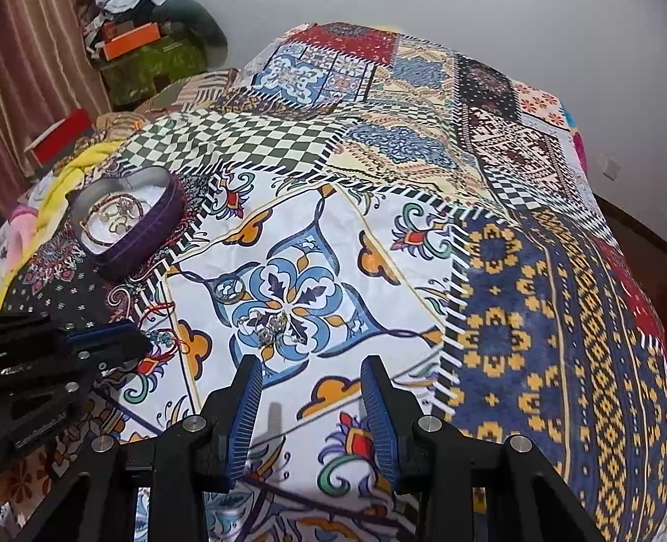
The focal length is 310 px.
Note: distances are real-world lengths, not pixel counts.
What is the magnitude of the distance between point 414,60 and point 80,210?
2.226ft

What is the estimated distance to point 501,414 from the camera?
11.7 cm

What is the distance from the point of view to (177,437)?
6.6 cm

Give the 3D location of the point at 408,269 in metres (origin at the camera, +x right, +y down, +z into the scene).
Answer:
(0.048, -0.001, 0.195)

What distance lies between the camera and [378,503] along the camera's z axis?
0.323 ft

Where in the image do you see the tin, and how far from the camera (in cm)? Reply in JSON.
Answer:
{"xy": [151, 230], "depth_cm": 20.5}

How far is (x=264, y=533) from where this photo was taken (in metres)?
0.097

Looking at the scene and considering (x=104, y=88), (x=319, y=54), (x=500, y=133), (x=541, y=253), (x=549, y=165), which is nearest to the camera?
(x=541, y=253)

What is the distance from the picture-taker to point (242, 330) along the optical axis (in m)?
0.182

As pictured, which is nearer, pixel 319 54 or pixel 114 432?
pixel 114 432

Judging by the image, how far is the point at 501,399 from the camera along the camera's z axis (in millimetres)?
124

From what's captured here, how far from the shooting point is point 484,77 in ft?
1.730

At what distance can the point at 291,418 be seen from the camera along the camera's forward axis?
0.143 metres

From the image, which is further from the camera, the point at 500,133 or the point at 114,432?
the point at 500,133

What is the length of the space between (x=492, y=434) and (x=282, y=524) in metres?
0.099

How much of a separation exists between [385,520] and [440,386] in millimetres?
71

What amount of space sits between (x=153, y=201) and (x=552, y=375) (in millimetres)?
292

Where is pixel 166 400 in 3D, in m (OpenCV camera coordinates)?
(-0.095, 0.074, 0.149)
